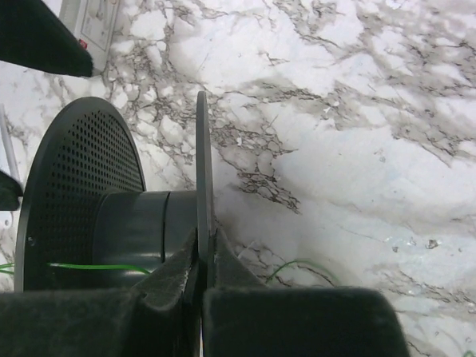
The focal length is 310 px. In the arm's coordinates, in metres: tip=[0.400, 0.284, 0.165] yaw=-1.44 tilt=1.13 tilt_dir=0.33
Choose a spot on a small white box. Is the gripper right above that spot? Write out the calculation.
Small white box: at (89, 19)
Where the gripper would land: (282, 247)
Gap right in the picture ≈ -0.206 m
Gap up in the picture ≈ 0.273 m
Picture right, in the arm's axes = (cos(yaw), sin(yaw)) = (cos(-1.44), sin(-1.44)) = (0.130, -0.991)
Picture up, in the arm's axes = (-sin(yaw), cos(yaw)) = (0.991, 0.130)
Move = gap right × picture right + gap up × picture up = -0.206 × (0.130, -0.991) + 0.273 × (0.991, 0.130) = (0.244, 0.240) m
Target = tip + move = (0.400, 0.284) + (0.244, 0.240) = (0.644, 0.524) m
Distance to move = √(0.244² + 0.240²) = 0.342 m
Lined up (within 0.02 m)? 0.342 ≥ 0.02, so no
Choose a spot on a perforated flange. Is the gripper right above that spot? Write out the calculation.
Perforated flange: at (87, 160)
Where the gripper would land: (282, 247)
Gap right in the picture ≈ -0.062 m
Gap up in the picture ≈ 0.040 m
Picture right, in the arm's axes = (cos(yaw), sin(yaw)) = (cos(-1.44), sin(-1.44)) = (0.130, -0.991)
Picture up, in the arm's axes = (-sin(yaw), cos(yaw)) = (0.991, 0.130)
Move = gap right × picture right + gap up × picture up = -0.062 × (0.130, -0.991) + 0.040 × (0.991, 0.130) = (0.032, 0.067) m
Target = tip + move = (0.400, 0.284) + (0.032, 0.067) = (0.432, 0.351) m
Distance to move = √(0.032² + 0.067²) = 0.074 m
Lined up (within 0.02 m)? 0.074 ≥ 0.02, so no
